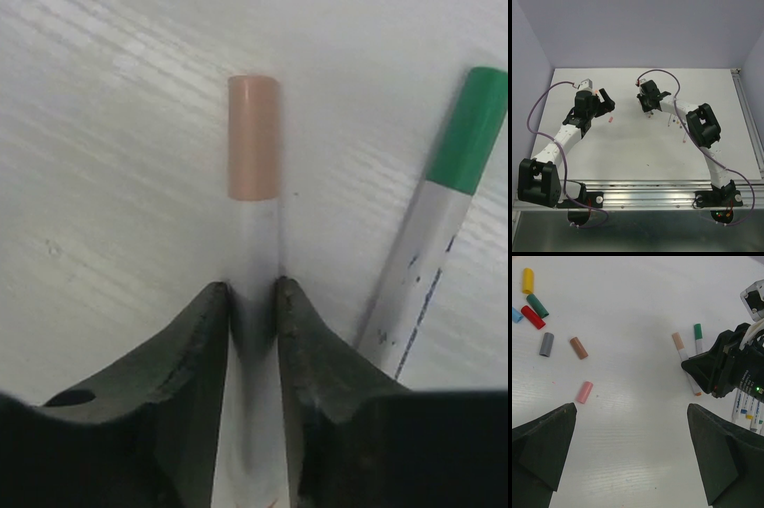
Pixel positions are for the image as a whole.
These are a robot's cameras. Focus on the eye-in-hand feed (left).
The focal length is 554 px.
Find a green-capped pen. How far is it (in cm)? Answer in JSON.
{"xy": [445, 213], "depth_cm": 13.6}
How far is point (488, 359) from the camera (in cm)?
15.1
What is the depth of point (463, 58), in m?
0.137
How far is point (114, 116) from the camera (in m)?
0.142
